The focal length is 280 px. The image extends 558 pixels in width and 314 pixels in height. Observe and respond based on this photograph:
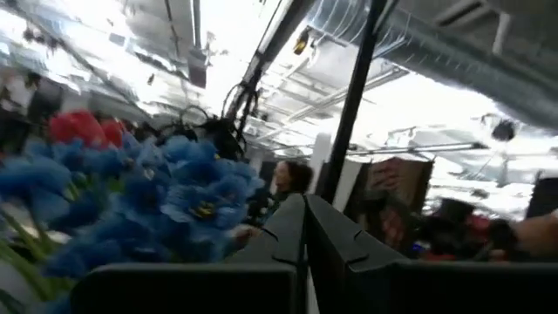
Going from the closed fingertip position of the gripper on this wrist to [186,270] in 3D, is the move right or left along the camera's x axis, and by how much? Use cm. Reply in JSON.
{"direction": "left", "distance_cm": 2.2}

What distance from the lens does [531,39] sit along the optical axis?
230.9 cm

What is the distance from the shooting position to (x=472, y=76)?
9.472ft

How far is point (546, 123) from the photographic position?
308.1 cm

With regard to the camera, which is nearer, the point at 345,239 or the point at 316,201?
the point at 345,239

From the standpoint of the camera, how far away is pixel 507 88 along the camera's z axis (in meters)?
2.90

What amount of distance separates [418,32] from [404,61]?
31.0 cm

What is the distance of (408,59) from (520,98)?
4.183 ft

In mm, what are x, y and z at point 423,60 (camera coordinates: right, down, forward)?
(1468, -1016, 2889)

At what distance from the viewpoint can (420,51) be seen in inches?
110.53

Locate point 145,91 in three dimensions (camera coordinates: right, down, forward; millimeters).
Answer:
(-2318, -1162, 4798)

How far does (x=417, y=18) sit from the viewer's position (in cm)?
264.7

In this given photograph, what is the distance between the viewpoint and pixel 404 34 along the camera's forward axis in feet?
8.83

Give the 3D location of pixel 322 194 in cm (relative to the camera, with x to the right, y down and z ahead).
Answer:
(11.8, 10.2, 80.7)

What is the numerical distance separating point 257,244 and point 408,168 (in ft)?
9.94

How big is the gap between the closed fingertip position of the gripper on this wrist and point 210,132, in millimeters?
431

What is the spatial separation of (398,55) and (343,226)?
322.7cm

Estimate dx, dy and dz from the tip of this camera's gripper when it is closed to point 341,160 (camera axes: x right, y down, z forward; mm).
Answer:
(165, -14, 708)

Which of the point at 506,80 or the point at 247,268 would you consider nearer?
the point at 247,268

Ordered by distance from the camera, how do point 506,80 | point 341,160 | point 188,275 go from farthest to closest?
point 506,80 > point 341,160 > point 188,275

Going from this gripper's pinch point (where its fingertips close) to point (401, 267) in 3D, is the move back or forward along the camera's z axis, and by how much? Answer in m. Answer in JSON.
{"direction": "back", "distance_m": 0.070}

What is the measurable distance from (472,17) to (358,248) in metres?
3.28

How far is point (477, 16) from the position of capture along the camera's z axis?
2.51 metres

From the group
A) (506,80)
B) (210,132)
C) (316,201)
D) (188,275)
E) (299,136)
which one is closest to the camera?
(188,275)

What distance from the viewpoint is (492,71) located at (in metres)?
2.83

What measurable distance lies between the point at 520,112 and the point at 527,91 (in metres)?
0.28

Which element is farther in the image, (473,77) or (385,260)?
(473,77)
